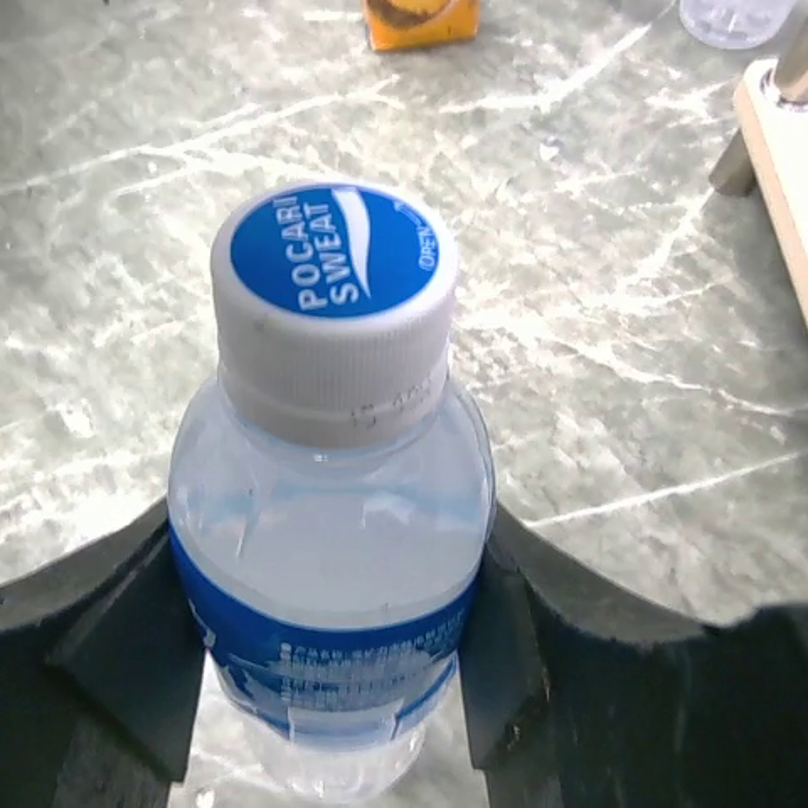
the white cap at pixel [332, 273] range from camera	0.076 meters
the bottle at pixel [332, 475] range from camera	0.090 meters
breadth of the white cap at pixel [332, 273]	0.028 meters
